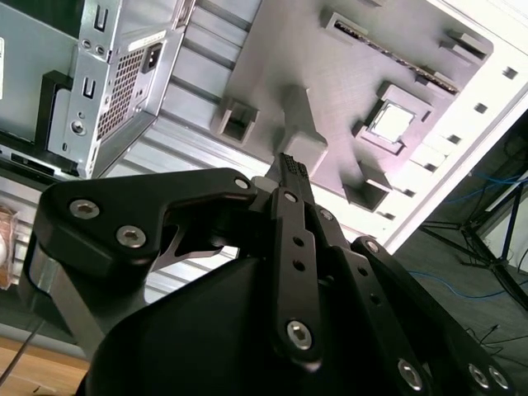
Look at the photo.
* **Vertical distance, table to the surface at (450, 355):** 29.7 centimeters
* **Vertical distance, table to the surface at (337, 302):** 28.6 centimeters
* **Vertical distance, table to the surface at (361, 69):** 0.0 centimeters
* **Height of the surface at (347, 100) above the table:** 0.0 centimeters
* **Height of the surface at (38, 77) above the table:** 15.4 centimeters
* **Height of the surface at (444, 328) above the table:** 28.8 centimeters
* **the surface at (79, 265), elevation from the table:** 29.6 centimeters
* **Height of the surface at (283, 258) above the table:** 28.3 centimeters
